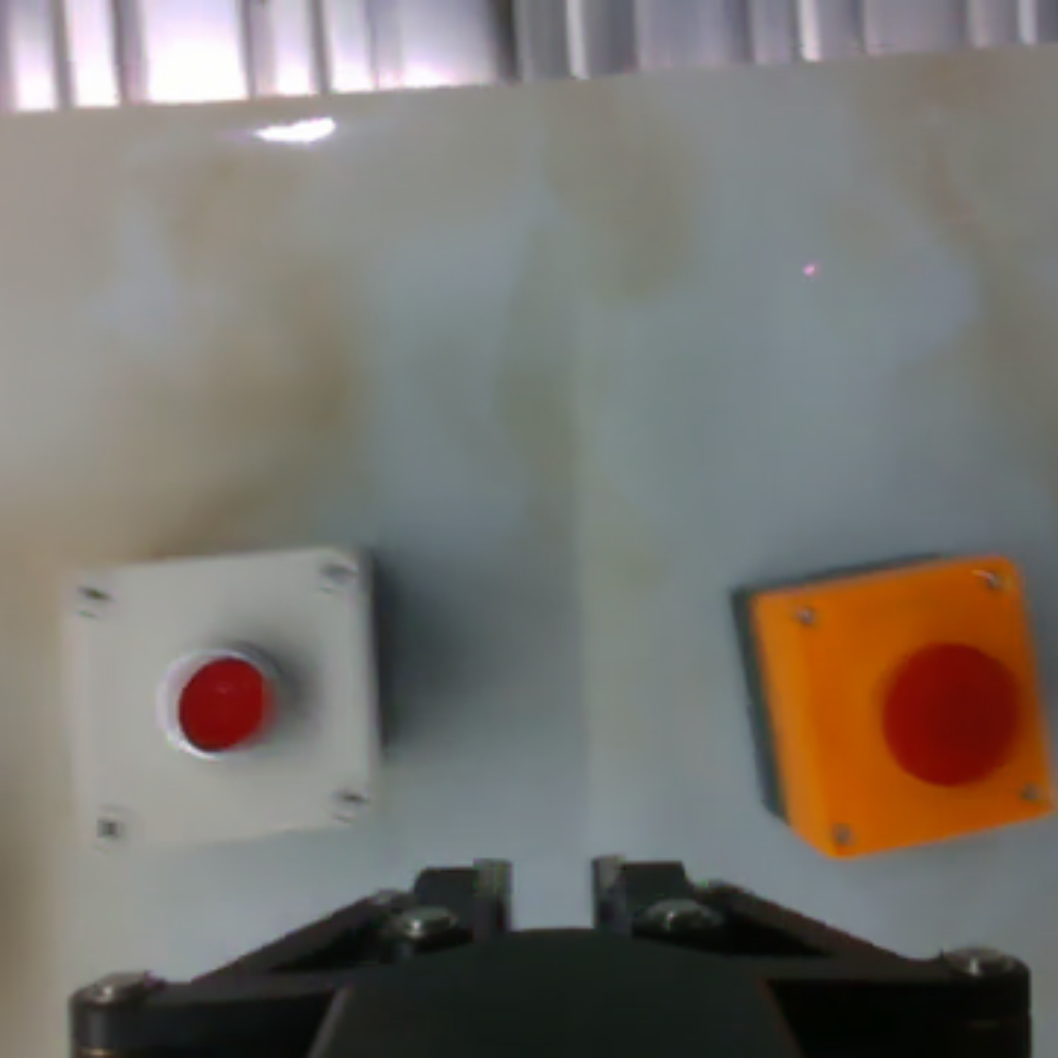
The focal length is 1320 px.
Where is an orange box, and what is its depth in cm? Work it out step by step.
Pixel: (891, 659)
Opposite edges: (873, 569), (918, 841)
Size in pixels = sqrt((918 - 873)^2 + (841 - 569)^2) = 276 px
Real size: about 8.1 cm
Depth = focal length * real size / size in pixels = 1320 * 8.1 / 276 = 38.7 cm
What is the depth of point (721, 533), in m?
0.44
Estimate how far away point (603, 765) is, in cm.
43.6
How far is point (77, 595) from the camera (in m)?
0.34
